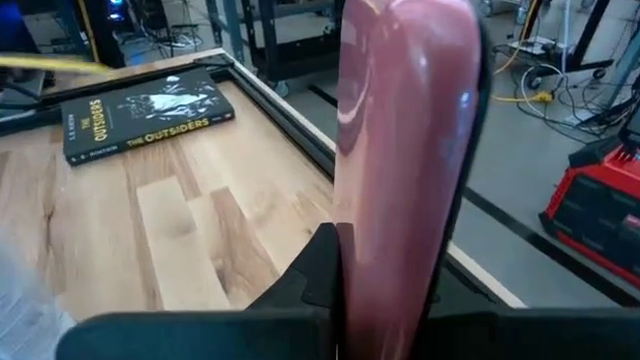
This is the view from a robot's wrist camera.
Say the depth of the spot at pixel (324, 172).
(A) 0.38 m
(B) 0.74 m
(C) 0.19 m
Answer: (A) 0.38 m
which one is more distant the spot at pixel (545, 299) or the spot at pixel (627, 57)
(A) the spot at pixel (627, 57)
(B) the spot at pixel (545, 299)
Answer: (A) the spot at pixel (627, 57)
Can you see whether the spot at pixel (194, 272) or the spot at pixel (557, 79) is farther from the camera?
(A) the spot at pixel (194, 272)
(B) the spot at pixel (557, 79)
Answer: (B) the spot at pixel (557, 79)
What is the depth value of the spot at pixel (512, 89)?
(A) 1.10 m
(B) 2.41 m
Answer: (B) 2.41 m
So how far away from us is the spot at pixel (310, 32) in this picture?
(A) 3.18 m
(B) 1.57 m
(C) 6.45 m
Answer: (A) 3.18 m
